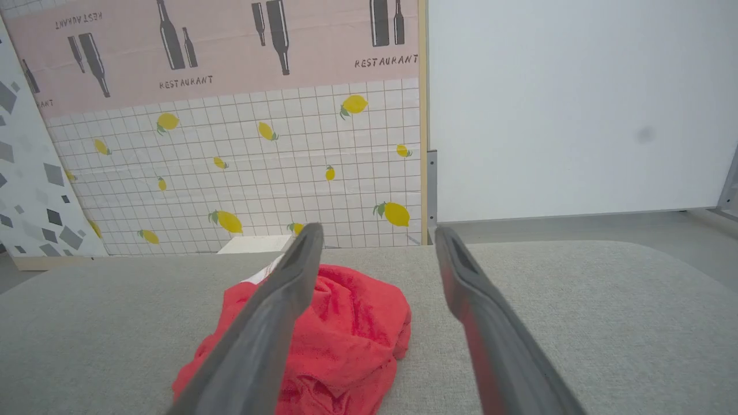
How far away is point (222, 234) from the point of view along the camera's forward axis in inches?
40.92

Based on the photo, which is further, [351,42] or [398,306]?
[351,42]

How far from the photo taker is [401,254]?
0.423m

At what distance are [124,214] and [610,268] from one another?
139.8 centimetres

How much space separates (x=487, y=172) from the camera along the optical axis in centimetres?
103.4

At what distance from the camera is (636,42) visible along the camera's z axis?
83.8 centimetres

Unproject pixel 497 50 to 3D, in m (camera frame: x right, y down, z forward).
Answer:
(0.407, -0.494, 0.884)

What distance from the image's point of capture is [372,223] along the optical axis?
96.4 cm

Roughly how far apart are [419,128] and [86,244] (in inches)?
54.25

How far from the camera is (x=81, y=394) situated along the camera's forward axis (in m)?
0.239

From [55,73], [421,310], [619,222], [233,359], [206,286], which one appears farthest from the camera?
[619,222]

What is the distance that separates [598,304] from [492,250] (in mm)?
143

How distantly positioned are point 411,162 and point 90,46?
1033 millimetres

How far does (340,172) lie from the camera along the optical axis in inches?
35.64

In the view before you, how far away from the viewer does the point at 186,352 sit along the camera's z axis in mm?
277

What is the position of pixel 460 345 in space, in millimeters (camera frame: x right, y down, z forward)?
(83, 125, 256)

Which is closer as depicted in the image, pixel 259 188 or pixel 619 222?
pixel 259 188

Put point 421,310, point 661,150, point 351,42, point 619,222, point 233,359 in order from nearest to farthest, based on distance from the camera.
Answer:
point 233,359
point 421,310
point 351,42
point 661,150
point 619,222

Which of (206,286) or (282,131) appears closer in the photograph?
(206,286)

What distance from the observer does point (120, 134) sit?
0.914 meters

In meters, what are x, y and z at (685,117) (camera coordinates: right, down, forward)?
(1.063, -0.303, 0.898)

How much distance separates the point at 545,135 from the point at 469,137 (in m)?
0.254

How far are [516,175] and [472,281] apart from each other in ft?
3.561
